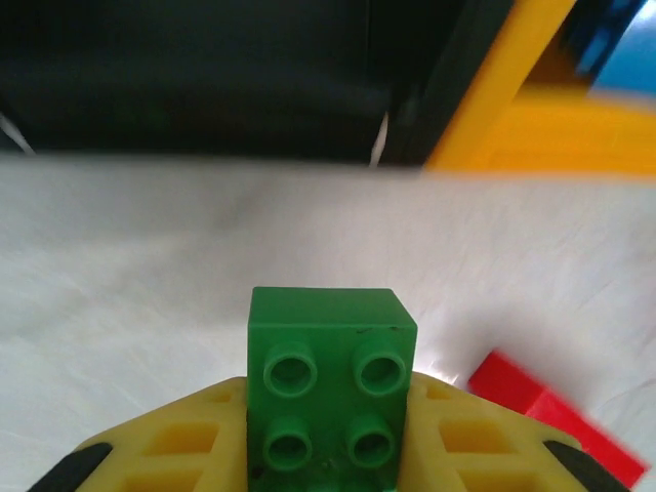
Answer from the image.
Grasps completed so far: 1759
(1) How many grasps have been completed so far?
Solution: 1759 grasps have been completed so far.
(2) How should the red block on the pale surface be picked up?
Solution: Line the fingers up with its two long sides, since it lies at an angle, and close on it gently.
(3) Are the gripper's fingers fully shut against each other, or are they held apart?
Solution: They are held apart, partly open around the block between them.
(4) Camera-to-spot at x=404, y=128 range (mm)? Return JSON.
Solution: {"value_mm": 102}
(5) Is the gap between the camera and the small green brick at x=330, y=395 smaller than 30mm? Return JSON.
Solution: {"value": false}
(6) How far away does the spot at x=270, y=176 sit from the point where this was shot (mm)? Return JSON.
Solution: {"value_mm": 141}
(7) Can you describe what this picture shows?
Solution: A gripper with yellow fingers holds a green toy block with round studs above a pale surface, with a red block lying nearby and blurry black and orange-yellow objects at the top.
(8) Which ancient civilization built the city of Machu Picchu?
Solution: The Inca
